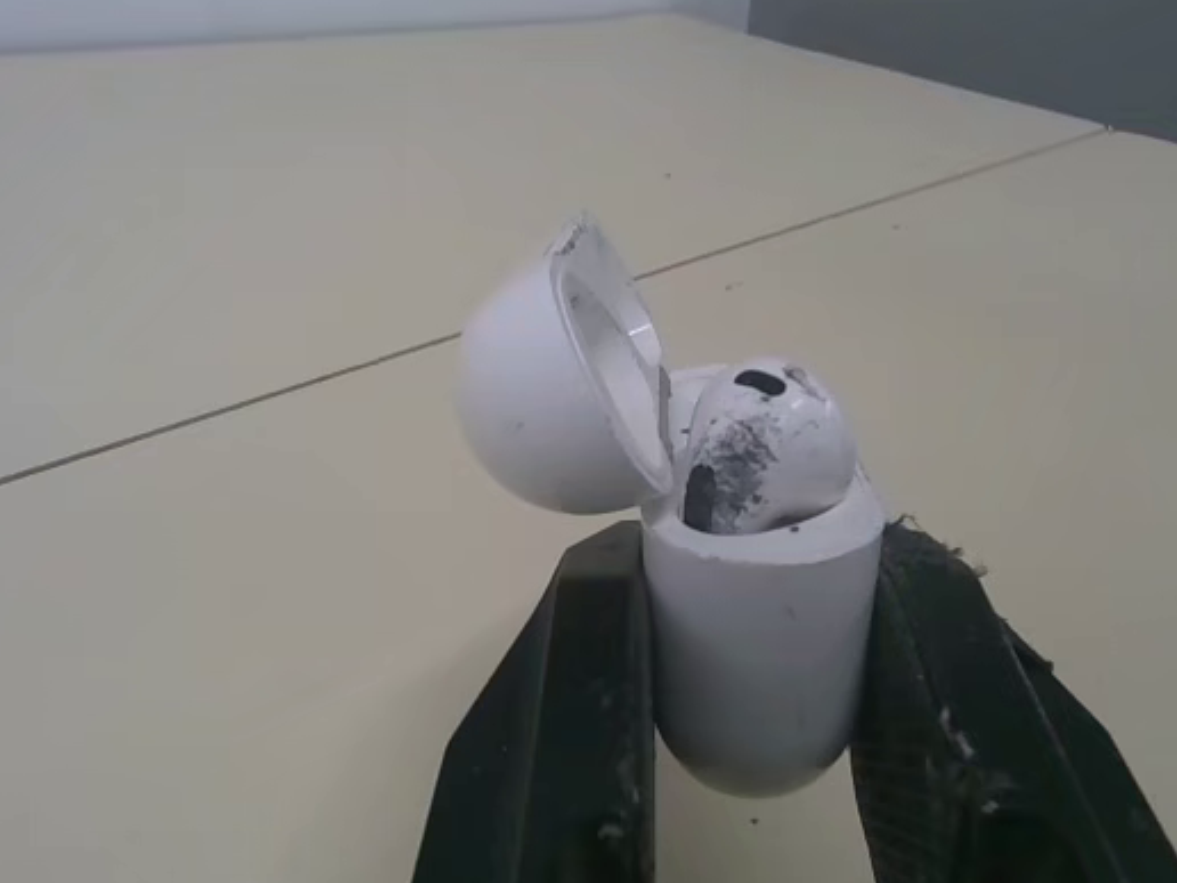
If the arm picks up objects in order from the left of the image to the right, which does it grab first, the white earbud at (x=769, y=446) or the lid?
The lid.
To put a marker next to the white earbud at (x=769, y=446) on the side farthest from the lid, should it go on the left or right of the white earbud at (x=769, y=446) in the photo?
Right.
